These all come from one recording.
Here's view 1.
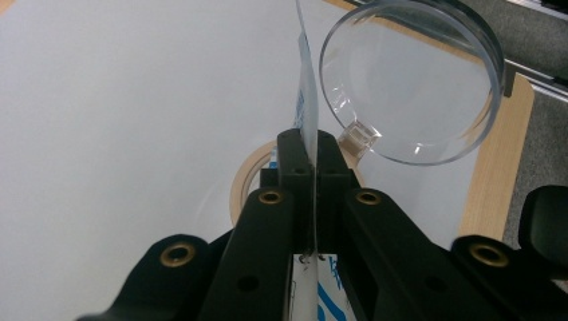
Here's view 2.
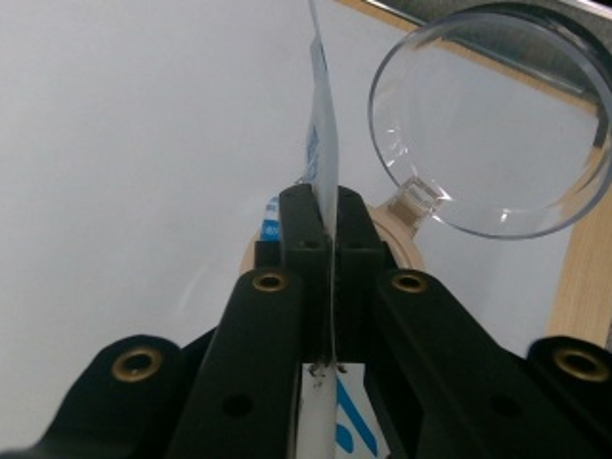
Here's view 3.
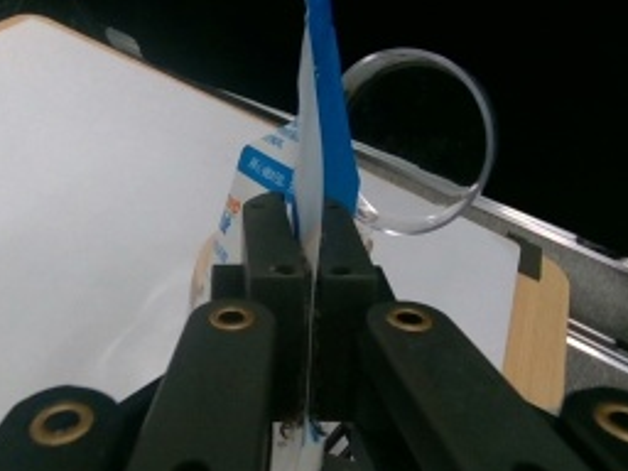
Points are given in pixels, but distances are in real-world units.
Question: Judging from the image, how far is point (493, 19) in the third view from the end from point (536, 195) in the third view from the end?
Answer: Roughly 113.0 cm in a straight line.

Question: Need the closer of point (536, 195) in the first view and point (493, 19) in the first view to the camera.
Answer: I'd say point (536, 195) in the first view.

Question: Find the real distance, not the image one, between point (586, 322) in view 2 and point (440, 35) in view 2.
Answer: It's about 25.7 cm.

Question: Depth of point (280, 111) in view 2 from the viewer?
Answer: 30.2 cm.

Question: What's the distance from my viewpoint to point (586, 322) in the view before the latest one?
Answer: Around 29.2 cm.

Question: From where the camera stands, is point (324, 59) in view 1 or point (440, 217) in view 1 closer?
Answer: Point (324, 59) in view 1, by the look of it.

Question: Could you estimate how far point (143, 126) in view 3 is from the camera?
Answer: The camera is 43.2 cm from point (143, 126) in view 3.

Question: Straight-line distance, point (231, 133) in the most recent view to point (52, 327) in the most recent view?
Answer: Approximately 23.6 cm.

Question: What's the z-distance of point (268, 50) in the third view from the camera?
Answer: I'd estimate 131.2 cm.

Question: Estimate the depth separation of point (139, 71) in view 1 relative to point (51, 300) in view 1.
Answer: Roughly 6.5 cm farther from the camera.

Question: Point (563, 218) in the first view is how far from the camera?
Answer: It's 29.4 cm away.

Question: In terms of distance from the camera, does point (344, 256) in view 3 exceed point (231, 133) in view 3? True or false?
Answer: False

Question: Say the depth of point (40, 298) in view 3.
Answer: Somewhere near 29.4 cm.

